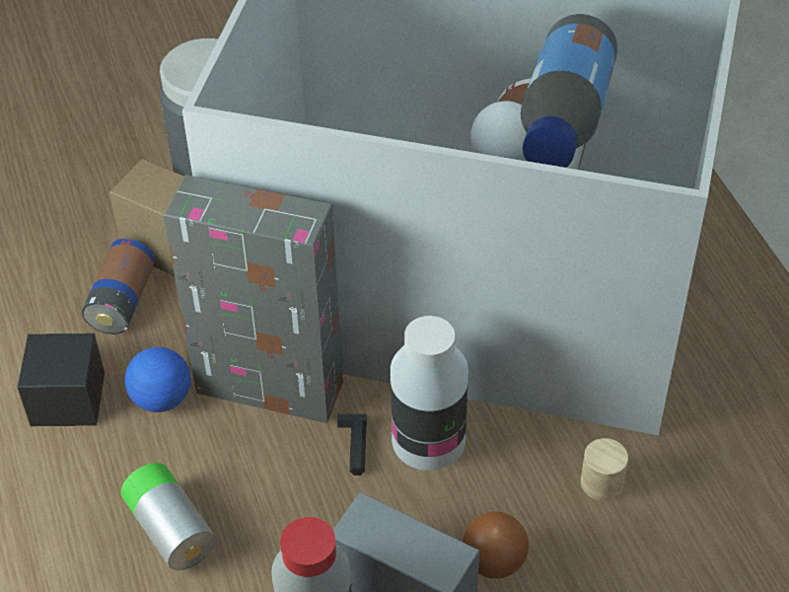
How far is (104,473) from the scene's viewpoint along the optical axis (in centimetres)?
96.6

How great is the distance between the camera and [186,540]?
0.90m

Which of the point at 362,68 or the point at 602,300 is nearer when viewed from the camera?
the point at 602,300

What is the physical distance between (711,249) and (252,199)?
0.37 metres

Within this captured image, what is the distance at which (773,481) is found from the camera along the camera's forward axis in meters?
0.96

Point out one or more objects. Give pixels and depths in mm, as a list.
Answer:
- hex key (356, 440): 969 mm
- block (61, 380): 960 mm

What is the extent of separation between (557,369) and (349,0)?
291 mm

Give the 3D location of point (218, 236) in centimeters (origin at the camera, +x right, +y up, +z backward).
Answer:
(-10.2, 3.5, -87.6)

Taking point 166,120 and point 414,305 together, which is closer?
point 414,305

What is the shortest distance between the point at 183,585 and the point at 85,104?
450 mm

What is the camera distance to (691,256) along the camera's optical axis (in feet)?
2.79

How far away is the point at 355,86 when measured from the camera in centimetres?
108.5

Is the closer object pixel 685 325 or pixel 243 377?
pixel 243 377

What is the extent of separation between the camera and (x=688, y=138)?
1043 mm

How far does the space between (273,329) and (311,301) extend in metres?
0.04

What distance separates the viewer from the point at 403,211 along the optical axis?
881mm

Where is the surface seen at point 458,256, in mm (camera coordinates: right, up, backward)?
(38, 24, -898)

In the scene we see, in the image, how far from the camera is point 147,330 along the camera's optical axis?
1.04 m
